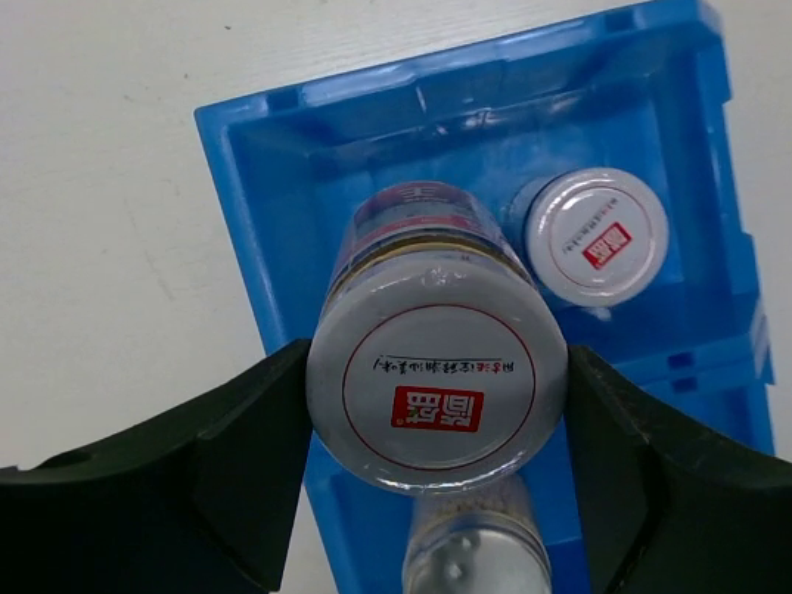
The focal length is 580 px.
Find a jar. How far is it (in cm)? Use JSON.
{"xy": [437, 382], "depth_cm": 12.8}
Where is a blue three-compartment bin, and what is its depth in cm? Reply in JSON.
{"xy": [621, 87], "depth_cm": 33.0}
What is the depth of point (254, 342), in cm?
35.8
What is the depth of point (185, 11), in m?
0.327
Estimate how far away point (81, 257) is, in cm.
34.8
